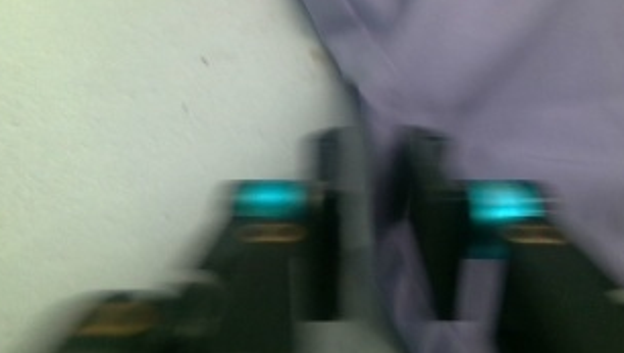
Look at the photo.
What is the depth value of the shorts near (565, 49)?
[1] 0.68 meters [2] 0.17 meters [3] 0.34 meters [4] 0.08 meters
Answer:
2
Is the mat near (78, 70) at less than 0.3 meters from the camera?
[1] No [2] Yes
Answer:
2
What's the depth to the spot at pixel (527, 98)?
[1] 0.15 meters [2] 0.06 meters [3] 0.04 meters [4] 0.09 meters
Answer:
1
